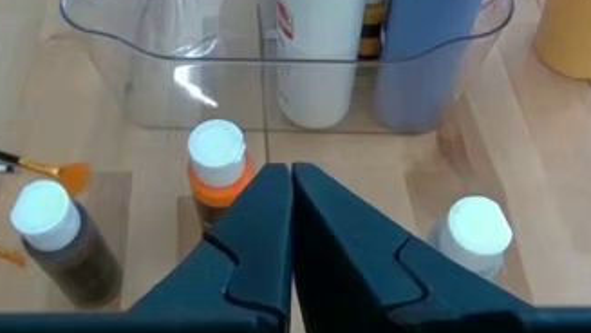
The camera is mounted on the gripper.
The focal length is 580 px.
the dark bottle at (64, 243) width across ... 30 mm
lens-to-dark bottle at (64, 243) distance ... 267 mm
